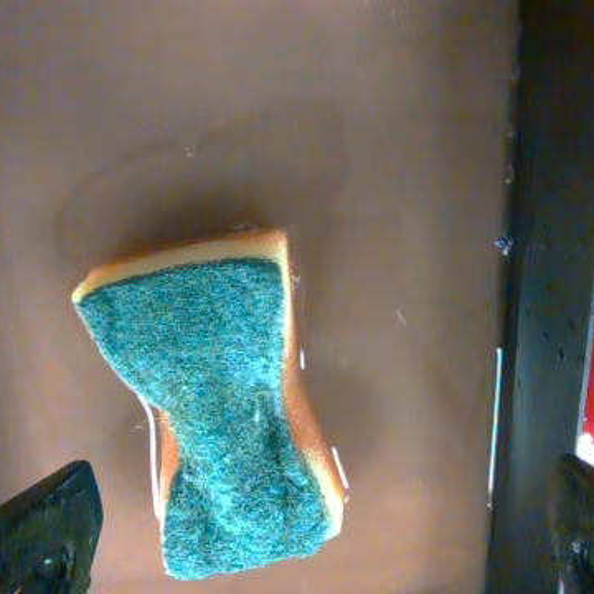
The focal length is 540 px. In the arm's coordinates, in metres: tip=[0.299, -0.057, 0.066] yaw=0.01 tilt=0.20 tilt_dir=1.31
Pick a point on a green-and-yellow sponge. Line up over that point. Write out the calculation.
Green-and-yellow sponge: pixel (218, 396)
Where the gripper would land: (312, 348)
Offset right in the picture ≈ -0.025 m
Offset up in the picture ≈ -0.004 m
Picture right, in the arm's axes = (cos(yaw), sin(yaw)) = (cos(0.01), sin(0.01)) = (1.000, 0.010)
Picture up, in the arm's axes = (-sin(yaw), cos(yaw)) = (-0.010, 1.000)
Move = offset right × picture right + offset up × picture up = -0.025 × (1.000, 0.010) + (-0.004) × (-0.010, 1.000) = (-0.025, -0.004) m
New position = tip + move = (0.299, -0.057) + (-0.025, -0.004) = (0.274, -0.061) m
Distance to move = √((-0.025)² + (-0.004)²) = 0.025 m
Lined up already (within 0.02 m)? 0.025 ≥ 0.02, so no
